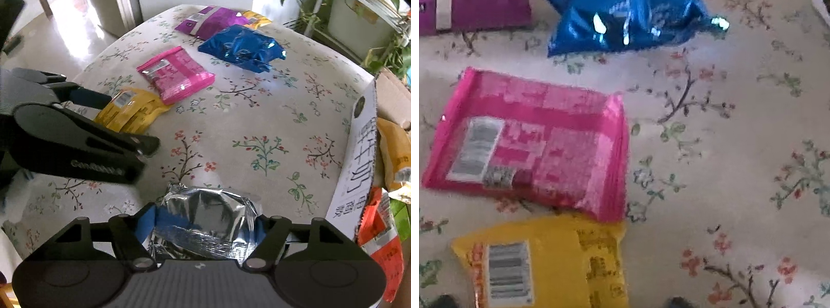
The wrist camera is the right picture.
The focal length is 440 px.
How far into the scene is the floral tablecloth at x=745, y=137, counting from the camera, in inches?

~8.1in

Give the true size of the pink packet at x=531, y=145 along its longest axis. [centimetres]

~8.8cm

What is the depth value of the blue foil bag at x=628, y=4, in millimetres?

~190mm

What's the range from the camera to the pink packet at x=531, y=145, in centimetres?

~18.4cm

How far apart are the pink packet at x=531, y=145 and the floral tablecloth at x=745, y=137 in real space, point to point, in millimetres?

~109mm

